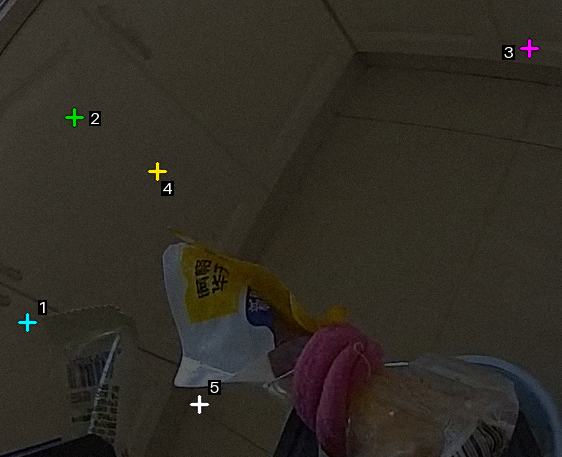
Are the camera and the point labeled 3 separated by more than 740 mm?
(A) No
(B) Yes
(B) Yes
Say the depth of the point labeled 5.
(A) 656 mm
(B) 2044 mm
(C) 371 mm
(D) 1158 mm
(D) 1158 mm
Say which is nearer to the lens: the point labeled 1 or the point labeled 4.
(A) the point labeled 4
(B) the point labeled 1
(B) the point labeled 1
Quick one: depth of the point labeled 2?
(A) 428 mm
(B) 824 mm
(B) 824 mm
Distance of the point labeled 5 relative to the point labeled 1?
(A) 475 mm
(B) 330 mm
(A) 475 mm
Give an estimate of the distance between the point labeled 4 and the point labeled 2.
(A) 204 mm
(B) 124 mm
(A) 204 mm
